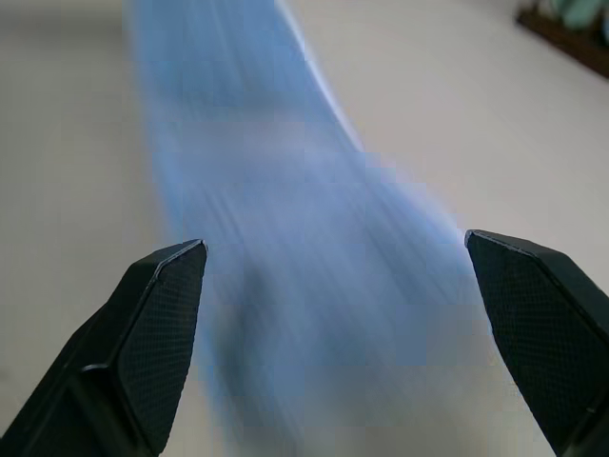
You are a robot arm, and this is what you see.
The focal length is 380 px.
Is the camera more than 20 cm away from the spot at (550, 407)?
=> no
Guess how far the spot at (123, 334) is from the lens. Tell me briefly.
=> About 6.0 cm.
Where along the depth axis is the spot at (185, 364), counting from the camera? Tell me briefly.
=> 8.4 cm or so.
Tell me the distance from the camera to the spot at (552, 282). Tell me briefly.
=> Depth: 6.9 cm.
